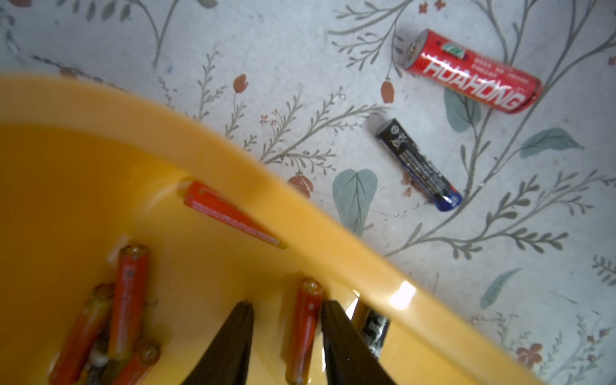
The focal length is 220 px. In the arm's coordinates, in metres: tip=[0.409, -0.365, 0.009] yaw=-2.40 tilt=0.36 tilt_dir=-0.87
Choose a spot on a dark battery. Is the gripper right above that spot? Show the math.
Dark battery: pixel (392, 135)
Spot straight below the gripper: (293, 312)
Gap right in the picture ≈ 0.039 m
Gap up in the picture ≈ 0.072 m
Picture right, in the arm's axes = (cos(yaw), sin(yaw)) = (cos(-2.40), sin(-2.40)) = (-0.737, -0.675)
Picture up, in the arm's axes = (-sin(yaw), cos(yaw)) = (0.675, -0.737)
Move = gap right * picture right + gap up * picture up = 0.039 * (-0.737, -0.675) + 0.072 * (0.675, -0.737) = (0.020, -0.079) m
Goal = tip + move = (0.409, -0.365) + (0.020, -0.079) = (0.429, -0.444) m
Distance to move = sqrt(0.020^2 + (-0.079)^2) = 0.081 m
Lined up (within 0.02 m)? 0.081 >= 0.02, so no
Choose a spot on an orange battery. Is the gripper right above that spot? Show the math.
Orange battery: pixel (90, 321)
Spot straight below the gripper: (293, 312)
Gap right in the picture ≈ -0.084 m
Gap up in the picture ≈ 0.001 m
Picture right, in the arm's axes = (cos(yaw), sin(yaw)) = (cos(-2.40), sin(-2.40)) = (-0.737, -0.675)
Picture up, in the arm's axes = (-sin(yaw), cos(yaw)) = (0.675, -0.737)
Move = gap right * picture right + gap up * picture up = -0.084 * (-0.737, -0.675) + 0.001 * (0.675, -0.737) = (0.063, 0.056) m
Goal = tip + move = (0.409, -0.365) + (0.063, 0.056) = (0.472, -0.309) m
Distance to move = sqrt(0.063^2 + 0.056^2) = 0.084 m
Lined up (within 0.02 m)? 0.084 >= 0.02, so no
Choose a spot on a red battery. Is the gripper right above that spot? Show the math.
Red battery: pixel (488, 81)
Spot straight below the gripper: (293, 312)
Gap right in the picture ≈ 0.075 m
Gap up in the picture ≈ 0.091 m
Picture right, in the arm's axes = (cos(yaw), sin(yaw)) = (cos(-2.40), sin(-2.40)) = (-0.737, -0.675)
Picture up, in the arm's axes = (-sin(yaw), cos(yaw)) = (0.675, -0.737)
Move = gap right * picture right + gap up * picture up = 0.075 * (-0.737, -0.675) + 0.091 * (0.675, -0.737) = (0.006, -0.118) m
Goal = tip + move = (0.409, -0.365) + (0.006, -0.118) = (0.415, -0.483) m
Distance to move = sqrt(0.006^2 + (-0.118)^2) = 0.118 m
Lined up (within 0.02 m)? 0.118 >= 0.02, so no
